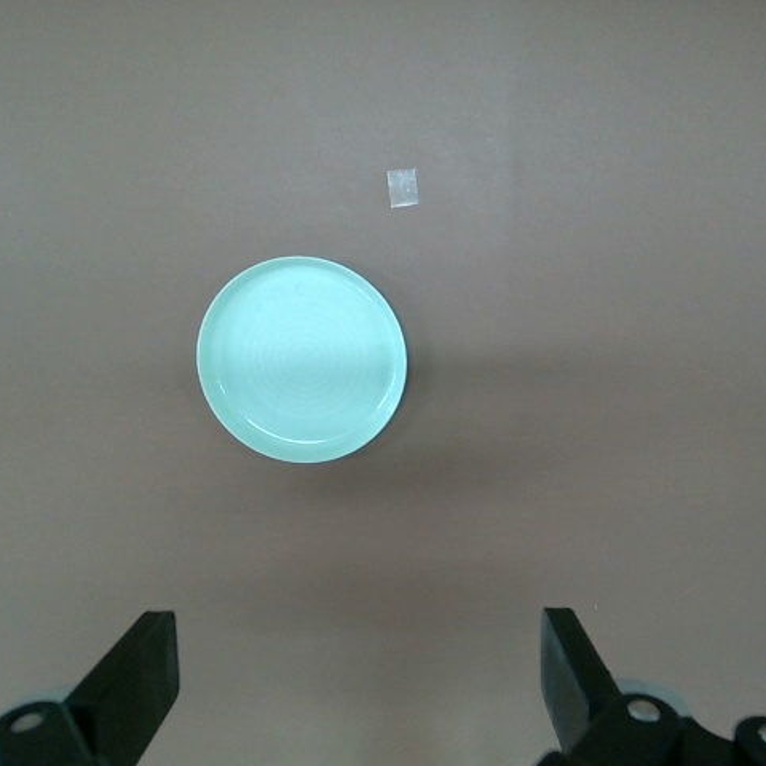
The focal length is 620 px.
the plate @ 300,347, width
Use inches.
7.3 in

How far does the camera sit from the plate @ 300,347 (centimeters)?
55.6 cm

